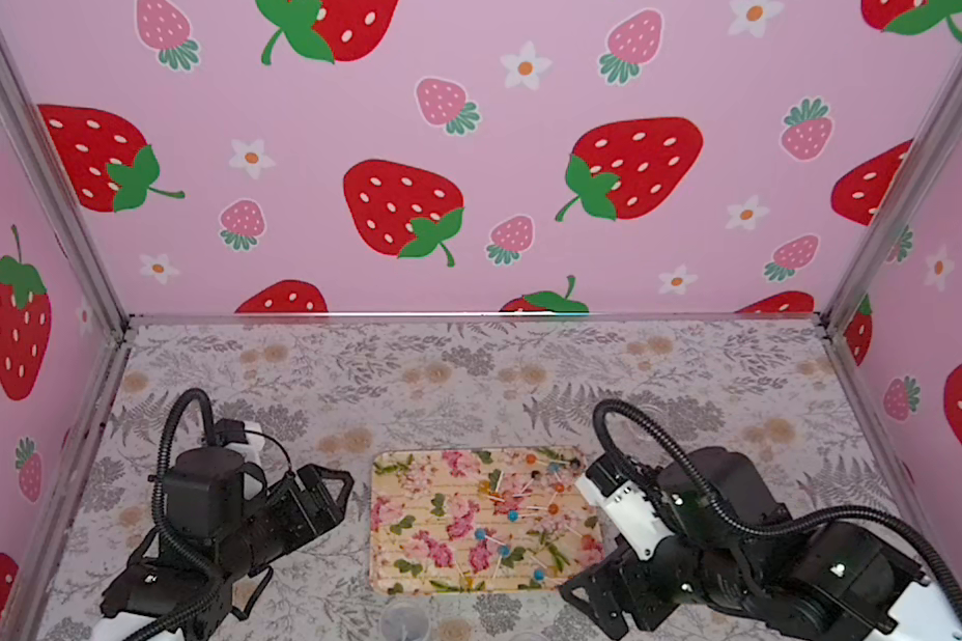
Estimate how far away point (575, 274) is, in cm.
122.3
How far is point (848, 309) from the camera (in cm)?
123.9
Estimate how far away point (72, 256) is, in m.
1.132
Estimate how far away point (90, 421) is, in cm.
116.4
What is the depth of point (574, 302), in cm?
124.7
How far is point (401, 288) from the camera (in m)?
1.231
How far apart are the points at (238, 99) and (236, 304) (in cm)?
37.4
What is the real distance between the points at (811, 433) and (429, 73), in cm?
73.7
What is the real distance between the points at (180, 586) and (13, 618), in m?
0.532
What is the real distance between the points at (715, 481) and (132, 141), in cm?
88.7
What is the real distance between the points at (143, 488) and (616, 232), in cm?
77.8
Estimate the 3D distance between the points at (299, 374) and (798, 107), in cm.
79.4
